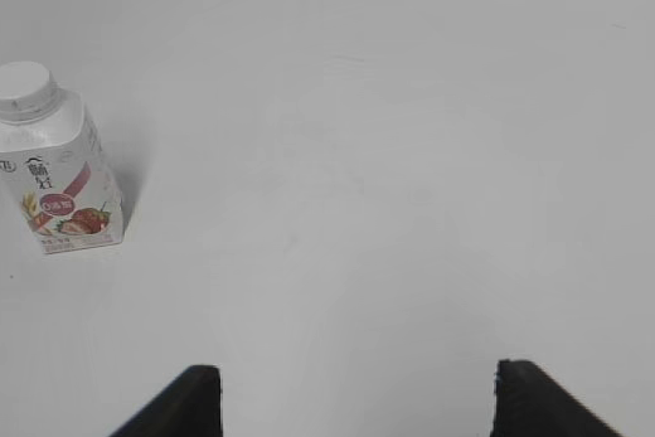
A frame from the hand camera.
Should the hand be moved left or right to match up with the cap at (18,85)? left
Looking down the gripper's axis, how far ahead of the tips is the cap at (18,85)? around 26.5 centimeters
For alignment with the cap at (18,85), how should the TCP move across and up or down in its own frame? 18.5 centimeters to the left; 2.8 centimeters up
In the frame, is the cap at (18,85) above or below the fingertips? above
